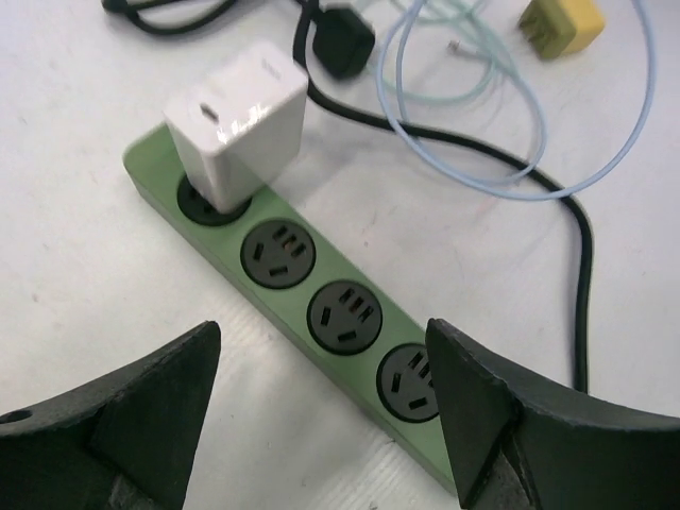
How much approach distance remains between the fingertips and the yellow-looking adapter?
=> Around 23.6 centimeters.
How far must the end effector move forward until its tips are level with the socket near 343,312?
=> Around 3.2 centimeters.
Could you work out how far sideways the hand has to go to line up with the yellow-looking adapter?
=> Right by 16.1 centimeters.
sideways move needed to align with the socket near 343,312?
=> Right by 0.7 centimeters.
